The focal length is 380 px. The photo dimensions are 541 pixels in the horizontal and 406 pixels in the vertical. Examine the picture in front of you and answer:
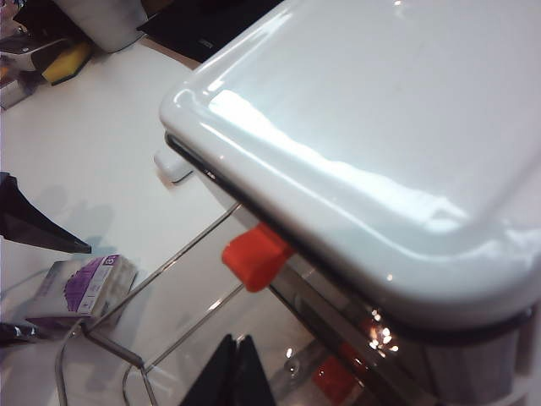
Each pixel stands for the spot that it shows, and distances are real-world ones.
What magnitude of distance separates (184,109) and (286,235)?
67mm

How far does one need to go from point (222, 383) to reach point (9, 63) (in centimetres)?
104.0

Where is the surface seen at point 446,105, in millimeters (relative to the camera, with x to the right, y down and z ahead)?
(38, -21, 85)

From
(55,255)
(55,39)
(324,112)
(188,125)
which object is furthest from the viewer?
(55,39)

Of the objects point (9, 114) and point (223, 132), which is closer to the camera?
point (223, 132)

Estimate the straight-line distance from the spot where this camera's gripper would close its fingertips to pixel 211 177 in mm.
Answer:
50

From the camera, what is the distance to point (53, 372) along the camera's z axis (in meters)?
0.296

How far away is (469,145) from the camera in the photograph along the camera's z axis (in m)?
0.075

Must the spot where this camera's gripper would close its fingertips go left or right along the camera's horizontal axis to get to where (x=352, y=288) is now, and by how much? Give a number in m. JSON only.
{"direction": "right", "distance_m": 0.023}

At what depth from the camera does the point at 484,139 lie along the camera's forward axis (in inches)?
2.92

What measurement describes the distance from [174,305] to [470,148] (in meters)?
0.263

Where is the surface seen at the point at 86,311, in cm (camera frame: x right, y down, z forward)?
(-13.8, 8.1, 28.4)

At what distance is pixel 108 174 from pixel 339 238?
0.459 meters

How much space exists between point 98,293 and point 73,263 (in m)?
0.054

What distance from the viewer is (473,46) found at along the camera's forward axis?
0.313ft

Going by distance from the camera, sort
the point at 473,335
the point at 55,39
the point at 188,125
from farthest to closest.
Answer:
the point at 55,39
the point at 188,125
the point at 473,335

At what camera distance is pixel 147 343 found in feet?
0.917

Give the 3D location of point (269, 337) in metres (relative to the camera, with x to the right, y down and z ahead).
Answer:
(-0.004, 0.086, 0.244)

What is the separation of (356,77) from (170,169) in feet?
1.035

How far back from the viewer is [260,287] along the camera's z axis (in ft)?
0.367

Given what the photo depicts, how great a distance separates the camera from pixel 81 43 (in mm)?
887

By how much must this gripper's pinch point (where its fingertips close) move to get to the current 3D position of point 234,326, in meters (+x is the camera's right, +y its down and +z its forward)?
(-0.019, 0.047, 0.164)

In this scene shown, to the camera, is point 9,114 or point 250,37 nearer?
point 250,37

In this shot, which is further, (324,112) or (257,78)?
(257,78)

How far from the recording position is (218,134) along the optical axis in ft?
0.372

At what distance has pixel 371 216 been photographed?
0.072m

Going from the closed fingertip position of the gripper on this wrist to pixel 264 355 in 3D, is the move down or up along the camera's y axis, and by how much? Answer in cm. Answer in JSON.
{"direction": "down", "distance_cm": 5.8}
